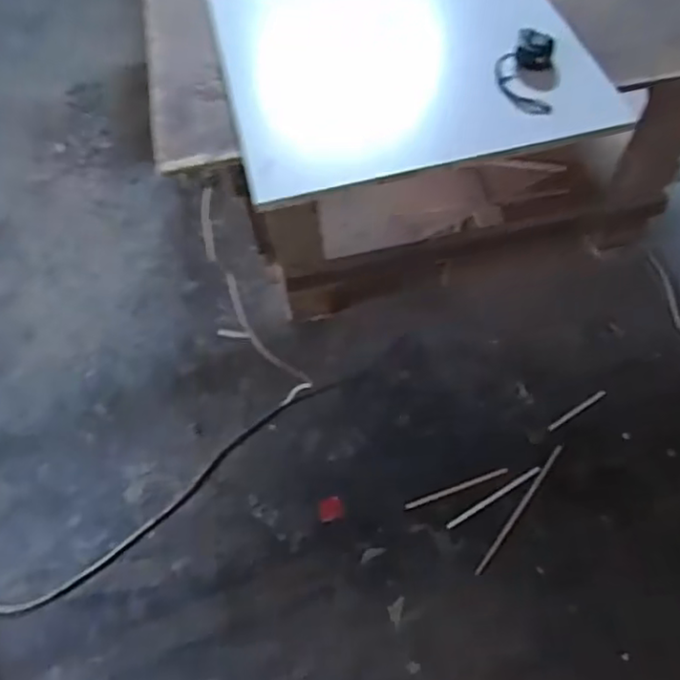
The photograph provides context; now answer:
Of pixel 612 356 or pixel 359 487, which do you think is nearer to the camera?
pixel 359 487

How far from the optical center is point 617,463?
158.7cm

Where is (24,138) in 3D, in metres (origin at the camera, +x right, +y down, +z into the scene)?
(-1.015, -0.649, 2.080)

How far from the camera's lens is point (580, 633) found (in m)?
1.598

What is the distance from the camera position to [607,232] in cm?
166.1

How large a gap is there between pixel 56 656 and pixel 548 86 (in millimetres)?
1402

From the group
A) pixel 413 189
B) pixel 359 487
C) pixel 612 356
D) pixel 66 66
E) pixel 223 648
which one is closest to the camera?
pixel 223 648

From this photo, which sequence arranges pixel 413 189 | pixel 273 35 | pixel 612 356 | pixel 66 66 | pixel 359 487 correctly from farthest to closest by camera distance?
pixel 66 66 → pixel 413 189 → pixel 612 356 → pixel 359 487 → pixel 273 35

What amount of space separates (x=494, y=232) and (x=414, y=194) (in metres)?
0.338

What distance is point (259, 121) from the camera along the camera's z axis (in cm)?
94.6

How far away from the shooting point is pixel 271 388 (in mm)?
1623

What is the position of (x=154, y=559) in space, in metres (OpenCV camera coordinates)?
(-0.414, 0.488, 1.441)

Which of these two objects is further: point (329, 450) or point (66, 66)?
point (66, 66)

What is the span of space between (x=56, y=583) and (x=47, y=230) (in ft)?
3.531

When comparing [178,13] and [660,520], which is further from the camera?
[660,520]

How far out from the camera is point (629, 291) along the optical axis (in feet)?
5.308

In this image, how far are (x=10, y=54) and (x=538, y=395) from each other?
7.076 feet

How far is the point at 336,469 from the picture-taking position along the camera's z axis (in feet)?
4.793

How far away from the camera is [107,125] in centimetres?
203.7

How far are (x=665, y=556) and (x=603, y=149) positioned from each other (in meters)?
0.984

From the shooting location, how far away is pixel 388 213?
6.528ft

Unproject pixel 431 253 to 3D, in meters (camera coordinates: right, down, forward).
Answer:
(0.243, -0.230, 1.724)

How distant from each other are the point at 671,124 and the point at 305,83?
921 millimetres
